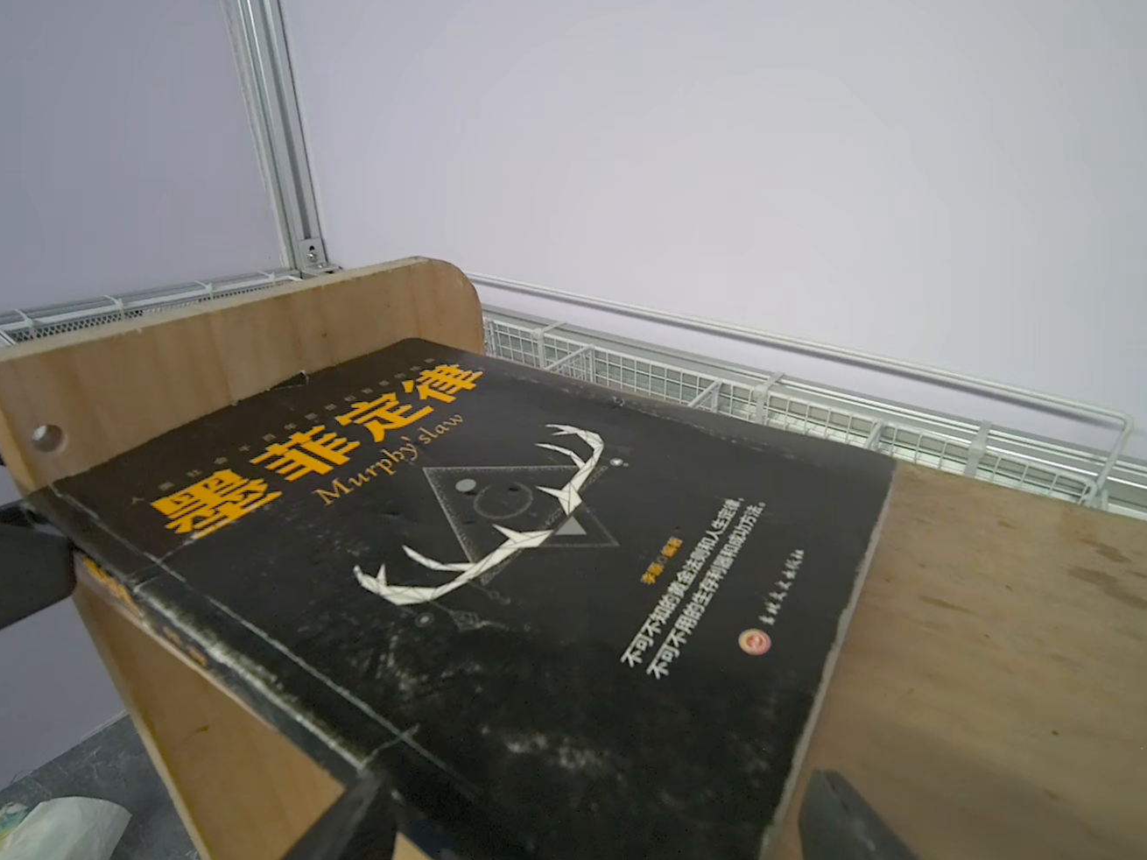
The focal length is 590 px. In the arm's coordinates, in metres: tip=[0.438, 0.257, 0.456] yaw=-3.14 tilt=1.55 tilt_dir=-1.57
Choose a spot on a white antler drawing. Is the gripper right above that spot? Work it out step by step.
White antler drawing: at (519, 539)
Where the gripper would land: (587, 808)
Gap right in the image ~ -0.018 m
Gap up in the image ~ 0.066 m
Image right, in the arm's axes = (cos(yaw), sin(yaw)) = (cos(-3.14), sin(-3.14)) = (-1.000, -0.002)
Image up, in the arm's axes = (-sin(yaw), cos(yaw)) = (0.002, -1.000)
Move = gap right * image right + gap up * image up = -0.018 * (-1.000, -0.002) + 0.066 * (0.002, -1.000) = (0.018, -0.066) m
Target = tip + move = (0.438, 0.257) + (0.018, -0.066) = (0.456, 0.191) m
Distance to move = sqrt(0.018**2 + (-0.066)**2) = 0.068 m
Lined up (within 0.02 m)? 0.068 >= 0.02, so no
